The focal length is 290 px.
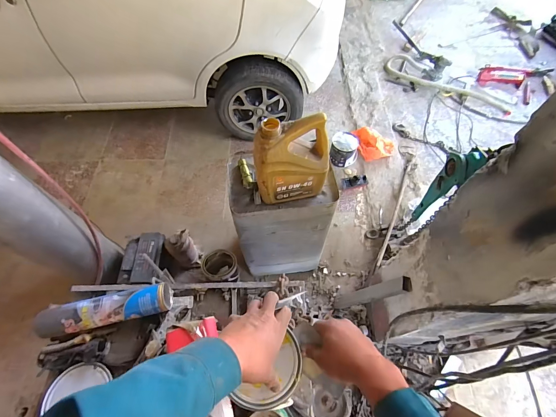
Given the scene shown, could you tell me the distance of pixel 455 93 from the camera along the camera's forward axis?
2121 mm

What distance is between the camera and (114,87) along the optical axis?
161.6cm

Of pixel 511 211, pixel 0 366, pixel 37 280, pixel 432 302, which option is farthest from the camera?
pixel 37 280

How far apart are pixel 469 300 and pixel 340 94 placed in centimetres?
179.4

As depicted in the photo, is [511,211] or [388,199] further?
[388,199]

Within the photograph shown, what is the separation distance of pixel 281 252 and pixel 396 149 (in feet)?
3.58

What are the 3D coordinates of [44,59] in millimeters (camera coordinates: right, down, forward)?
(-1084, -692, 1368)

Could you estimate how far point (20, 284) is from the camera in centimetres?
146.2

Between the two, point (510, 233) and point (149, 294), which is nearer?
point (510, 233)

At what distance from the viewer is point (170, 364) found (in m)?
0.35

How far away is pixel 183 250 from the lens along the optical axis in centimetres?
129.7

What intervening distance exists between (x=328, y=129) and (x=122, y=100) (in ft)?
4.10

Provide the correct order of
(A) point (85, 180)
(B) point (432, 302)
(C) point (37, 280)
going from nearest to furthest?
(B) point (432, 302) < (C) point (37, 280) < (A) point (85, 180)

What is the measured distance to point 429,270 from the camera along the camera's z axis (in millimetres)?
821

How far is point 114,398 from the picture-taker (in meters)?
0.28

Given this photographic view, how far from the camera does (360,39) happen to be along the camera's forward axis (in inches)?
96.02

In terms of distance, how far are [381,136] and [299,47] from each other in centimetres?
78.3

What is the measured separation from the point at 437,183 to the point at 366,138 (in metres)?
1.00

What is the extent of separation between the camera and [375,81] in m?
2.21

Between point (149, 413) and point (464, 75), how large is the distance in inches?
109.68

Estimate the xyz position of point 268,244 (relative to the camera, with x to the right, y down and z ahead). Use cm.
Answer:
(-3.8, 13.9, 114.3)

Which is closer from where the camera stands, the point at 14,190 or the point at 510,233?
the point at 510,233

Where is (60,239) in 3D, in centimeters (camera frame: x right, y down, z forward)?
(-77.6, 11.0, 105.4)
